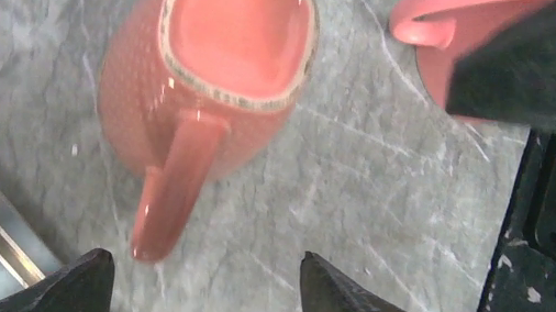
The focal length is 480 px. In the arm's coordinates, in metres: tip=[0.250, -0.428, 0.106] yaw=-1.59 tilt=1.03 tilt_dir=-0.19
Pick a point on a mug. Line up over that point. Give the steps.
Mug: pixel (210, 53)
Spot straight below the gripper: (161, 258)
Error right in the picture ≈ -0.003 m
Error up in the picture ≈ 0.061 m
Picture right, in the arm's axes = (cos(yaw), sin(yaw)) = (cos(-1.59), sin(-1.59)) = (-0.019, -1.000)
Picture up, in the arm's axes = (-sin(yaw), cos(yaw)) = (1.000, -0.019)
Move = error right * picture right + error up * picture up = -0.003 * (-0.019, -1.000) + 0.061 * (1.000, -0.019) = (0.061, 0.002) m
Target = tip + move = (0.250, -0.428) + (0.061, 0.002) = (0.311, -0.426) m
Distance to move = sqrt(0.061^2 + 0.002^2) = 0.061 m
Lined up before the move (within 0.02 m)? 0.061 >= 0.02, so no
